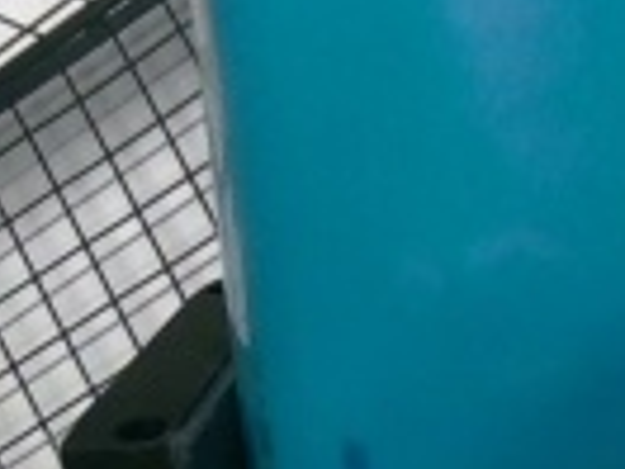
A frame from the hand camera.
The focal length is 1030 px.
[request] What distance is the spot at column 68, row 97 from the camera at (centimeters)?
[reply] It's about 23.7 cm away.
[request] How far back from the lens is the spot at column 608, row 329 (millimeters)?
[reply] Looks like 49 mm.
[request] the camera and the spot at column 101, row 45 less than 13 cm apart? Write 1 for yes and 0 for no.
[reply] 0
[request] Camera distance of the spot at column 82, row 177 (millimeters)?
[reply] 234 mm or so.
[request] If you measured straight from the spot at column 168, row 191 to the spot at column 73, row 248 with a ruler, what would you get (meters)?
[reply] About 0.025 m.
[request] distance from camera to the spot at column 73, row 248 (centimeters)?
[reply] About 23.4 cm.
